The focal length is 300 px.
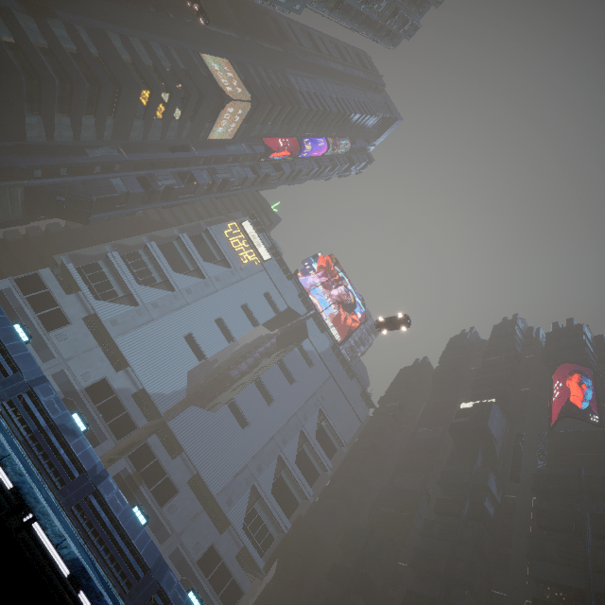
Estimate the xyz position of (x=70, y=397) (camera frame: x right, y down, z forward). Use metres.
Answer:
(-27.64, 11.32, 36.03)

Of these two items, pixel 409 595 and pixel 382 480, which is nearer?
pixel 409 595

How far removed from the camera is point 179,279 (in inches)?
1967

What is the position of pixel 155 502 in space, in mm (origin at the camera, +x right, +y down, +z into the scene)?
(-18101, 24620, 37250)

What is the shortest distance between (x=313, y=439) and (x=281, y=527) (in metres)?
13.9

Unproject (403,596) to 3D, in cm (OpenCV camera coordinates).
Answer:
(1209, 3535, 3631)

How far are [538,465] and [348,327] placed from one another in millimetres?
40278

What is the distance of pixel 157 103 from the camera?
134ft

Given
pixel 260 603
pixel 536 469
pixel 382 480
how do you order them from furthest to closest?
pixel 382 480 > pixel 260 603 > pixel 536 469

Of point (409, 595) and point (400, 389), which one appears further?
point (400, 389)

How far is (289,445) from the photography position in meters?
51.1

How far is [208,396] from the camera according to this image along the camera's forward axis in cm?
7338

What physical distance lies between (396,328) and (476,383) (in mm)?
36762

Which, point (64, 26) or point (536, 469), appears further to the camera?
point (536, 469)

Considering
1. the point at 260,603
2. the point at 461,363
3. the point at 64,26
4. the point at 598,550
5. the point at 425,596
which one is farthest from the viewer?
the point at 461,363

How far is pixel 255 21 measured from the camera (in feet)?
183

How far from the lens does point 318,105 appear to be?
6644 cm

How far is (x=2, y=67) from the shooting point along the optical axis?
2856cm

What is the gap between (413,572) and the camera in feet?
116

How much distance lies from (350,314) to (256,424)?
1396 inches

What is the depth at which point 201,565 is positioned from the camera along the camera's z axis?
38.0 metres

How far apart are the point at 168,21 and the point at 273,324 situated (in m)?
53.3

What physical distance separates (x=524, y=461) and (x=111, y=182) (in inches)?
2823
